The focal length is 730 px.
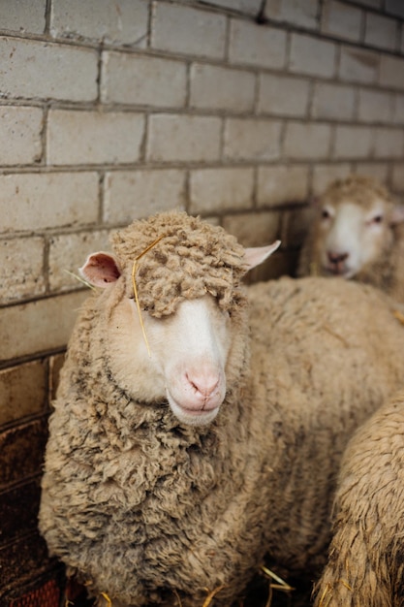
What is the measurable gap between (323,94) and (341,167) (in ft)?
2.18

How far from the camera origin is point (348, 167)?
19.0 ft

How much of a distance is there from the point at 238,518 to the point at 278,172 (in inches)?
112

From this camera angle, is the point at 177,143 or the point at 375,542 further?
the point at 177,143

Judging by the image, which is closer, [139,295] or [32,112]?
[139,295]

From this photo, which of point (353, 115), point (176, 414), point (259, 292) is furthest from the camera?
point (353, 115)

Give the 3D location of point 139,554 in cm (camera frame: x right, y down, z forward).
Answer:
(-22, 89, 257)

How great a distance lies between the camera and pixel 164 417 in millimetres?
2463

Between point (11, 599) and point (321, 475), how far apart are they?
4.72 feet

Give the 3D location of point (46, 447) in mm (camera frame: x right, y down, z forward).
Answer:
(-571, 530, 2672)

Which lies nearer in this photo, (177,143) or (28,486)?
(28,486)

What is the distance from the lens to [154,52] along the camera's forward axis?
3.67 m

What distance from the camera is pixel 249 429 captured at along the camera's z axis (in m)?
2.84

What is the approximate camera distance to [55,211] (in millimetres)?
3254

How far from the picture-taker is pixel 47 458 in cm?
264

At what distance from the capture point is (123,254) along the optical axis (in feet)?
8.15

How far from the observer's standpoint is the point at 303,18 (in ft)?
15.8

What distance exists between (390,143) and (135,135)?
336 centimetres

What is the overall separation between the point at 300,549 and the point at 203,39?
269cm

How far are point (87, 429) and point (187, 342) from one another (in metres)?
0.54

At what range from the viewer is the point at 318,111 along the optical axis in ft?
17.3

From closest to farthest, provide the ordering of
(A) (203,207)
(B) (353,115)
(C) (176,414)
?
1. (C) (176,414)
2. (A) (203,207)
3. (B) (353,115)

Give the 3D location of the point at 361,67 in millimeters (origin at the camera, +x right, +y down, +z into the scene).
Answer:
(1242, -1832, 5637)
